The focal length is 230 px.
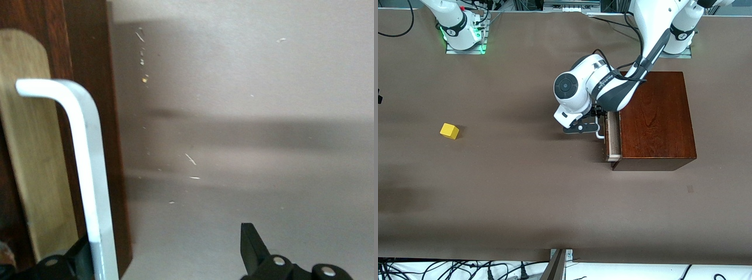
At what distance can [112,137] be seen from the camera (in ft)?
0.835

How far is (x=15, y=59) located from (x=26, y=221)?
3.44 inches

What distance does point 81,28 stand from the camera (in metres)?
0.184

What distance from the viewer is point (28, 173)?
12.4 centimetres

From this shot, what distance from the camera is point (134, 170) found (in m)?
0.283

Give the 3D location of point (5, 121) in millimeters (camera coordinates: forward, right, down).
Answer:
(113, -92, -11)

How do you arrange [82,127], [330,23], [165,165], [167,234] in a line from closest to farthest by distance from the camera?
[82,127]
[330,23]
[165,165]
[167,234]

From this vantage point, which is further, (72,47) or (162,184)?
(162,184)

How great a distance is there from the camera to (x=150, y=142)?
0.878 ft

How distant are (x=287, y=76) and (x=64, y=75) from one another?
0.630 ft

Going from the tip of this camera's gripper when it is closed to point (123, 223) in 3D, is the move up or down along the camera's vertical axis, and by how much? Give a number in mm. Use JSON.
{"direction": "down", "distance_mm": 42}

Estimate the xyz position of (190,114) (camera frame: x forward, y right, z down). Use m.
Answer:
(0.247, 0.001, -0.031)

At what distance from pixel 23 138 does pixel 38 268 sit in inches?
2.59

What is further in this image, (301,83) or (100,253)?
(301,83)

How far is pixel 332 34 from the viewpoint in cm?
19.8

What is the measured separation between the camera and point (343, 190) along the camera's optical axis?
9.10 inches

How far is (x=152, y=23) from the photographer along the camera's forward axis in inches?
9.08

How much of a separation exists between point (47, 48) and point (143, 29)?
0.108 metres

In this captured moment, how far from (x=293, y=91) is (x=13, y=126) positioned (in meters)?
0.220

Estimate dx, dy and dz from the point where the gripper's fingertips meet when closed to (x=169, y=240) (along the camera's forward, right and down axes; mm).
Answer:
(136, -15, 68)

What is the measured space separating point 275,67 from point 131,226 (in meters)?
0.263

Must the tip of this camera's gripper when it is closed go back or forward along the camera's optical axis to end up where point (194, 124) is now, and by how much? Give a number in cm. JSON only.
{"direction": "forward", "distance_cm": 8.5}

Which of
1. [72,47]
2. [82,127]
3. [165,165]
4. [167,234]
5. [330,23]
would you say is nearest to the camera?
[82,127]

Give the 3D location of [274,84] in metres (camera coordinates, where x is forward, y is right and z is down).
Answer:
(0.220, 0.083, -0.057)

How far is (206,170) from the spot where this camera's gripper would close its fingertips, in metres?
0.105

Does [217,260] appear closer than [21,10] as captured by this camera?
No

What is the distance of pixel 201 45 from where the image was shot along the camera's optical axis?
8.88 inches
